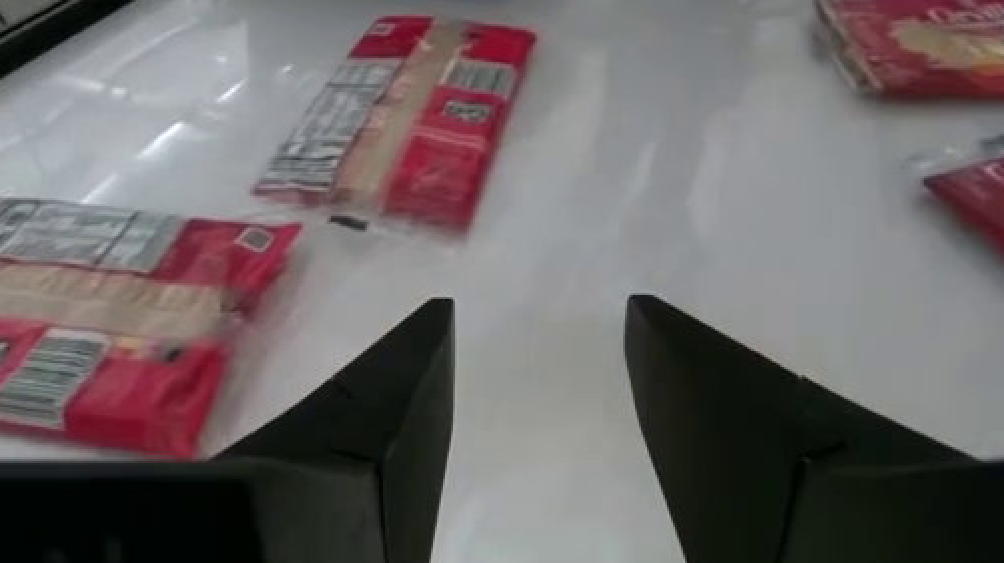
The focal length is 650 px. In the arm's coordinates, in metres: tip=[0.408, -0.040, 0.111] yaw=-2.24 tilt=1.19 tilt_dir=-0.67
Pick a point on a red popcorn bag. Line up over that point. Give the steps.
Red popcorn bag: at (49, 327)
Spot straight below the gripper: below the picture
Offset right in the picture ≈ -0.167 m
Offset up in the picture ≈ 0.079 m
Picture right, in the arm's axes = (cos(yaw), sin(yaw)) = (cos(-2.24), sin(-2.24)) = (-0.620, -0.784)
Picture up, in the arm's axes = (-sin(yaw), cos(yaw)) = (0.784, -0.620)
Move = offset right * picture right + offset up * picture up = -0.167 * (-0.620, -0.784) + 0.079 * (0.784, -0.620) = (0.165, 0.082) m
New position = tip + move = (0.408, -0.040) + (0.165, 0.082) = (0.573, 0.042) m
Length of the move = sqrt(0.165^2 + 0.082^2) = 0.184 m
Lined up to begin with (within 0.02 m)? 0.184 >= 0.02, so no
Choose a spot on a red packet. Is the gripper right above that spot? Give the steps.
Red packet: at (980, 45)
Spot straight below the gripper: below the picture
Offset right in the picture ≈ 0.261 m
Offset up in the picture ≈ 0.255 m
Picture right, in the arm's axes = (cos(yaw), sin(yaw)) = (cos(-2.24), sin(-2.24)) = (-0.620, -0.784)
Picture up, in the arm's axes = (-sin(yaw), cos(yaw)) = (0.784, -0.620)
Move = offset right * picture right + offset up * picture up = 0.261 * (-0.620, -0.784) + 0.255 * (0.784, -0.620) = (0.038, -0.363) m
New position = tip + move = (0.408, -0.040) + (0.038, -0.363) = (0.446, -0.403) m
Length of the move = sqrt(0.038^2 + (-0.363)^2) = 0.365 m
Lined up (within 0.02 m)? 0.365 >= 0.02, so no
